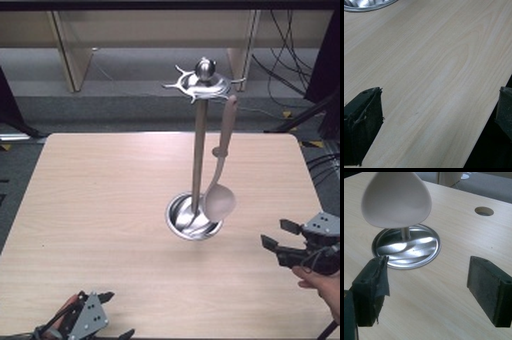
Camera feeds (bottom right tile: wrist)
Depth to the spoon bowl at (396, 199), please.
About 20.2 centimetres
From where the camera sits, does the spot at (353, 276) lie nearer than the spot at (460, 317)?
No
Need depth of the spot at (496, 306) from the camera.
About 7.5 centimetres
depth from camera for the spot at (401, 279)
About 26.6 centimetres
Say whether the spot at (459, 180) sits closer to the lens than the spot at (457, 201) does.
No
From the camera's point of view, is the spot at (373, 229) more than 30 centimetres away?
Yes
